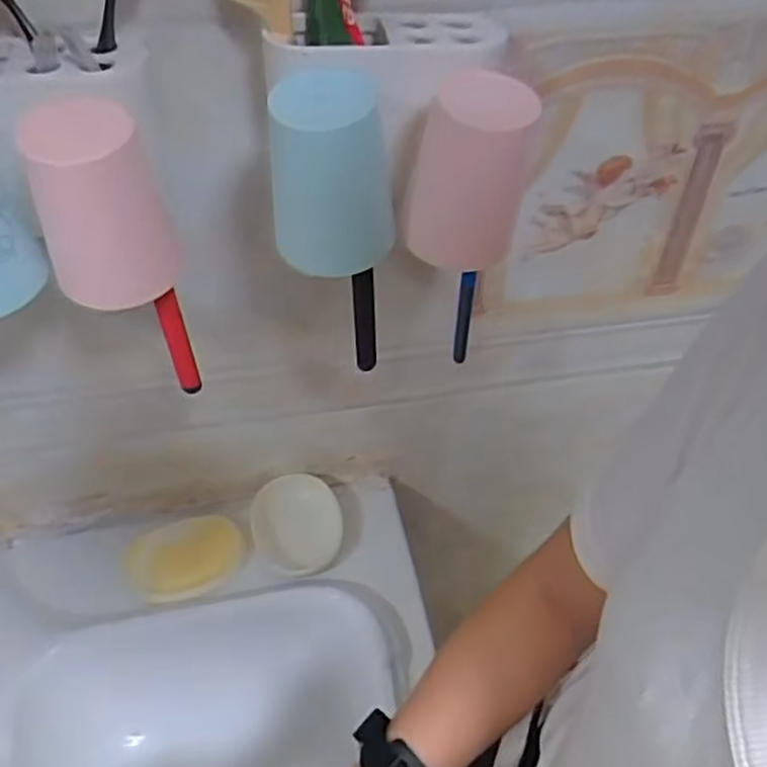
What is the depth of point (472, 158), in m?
0.41
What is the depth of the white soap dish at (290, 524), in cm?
74.6
